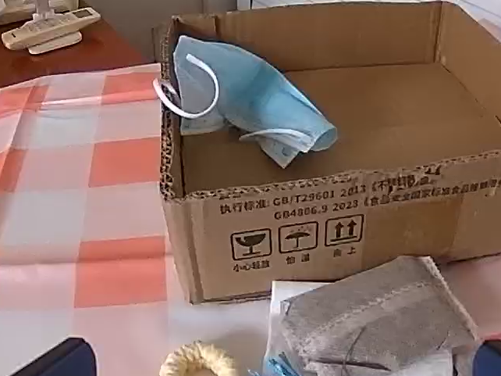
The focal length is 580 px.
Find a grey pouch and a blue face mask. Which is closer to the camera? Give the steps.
Grey pouch: pixel (392, 314), depth: about 29.0 cm
Blue face mask: pixel (258, 84), depth: about 41.2 cm
Depths: 29.0 < 41.2
Closer: grey pouch
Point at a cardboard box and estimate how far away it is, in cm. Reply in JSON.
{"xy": [449, 173], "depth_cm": 29.5}
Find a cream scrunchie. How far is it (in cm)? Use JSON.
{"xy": [197, 356], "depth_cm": 28.5}
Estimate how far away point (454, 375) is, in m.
0.280
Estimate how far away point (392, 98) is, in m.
0.477
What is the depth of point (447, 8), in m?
0.498
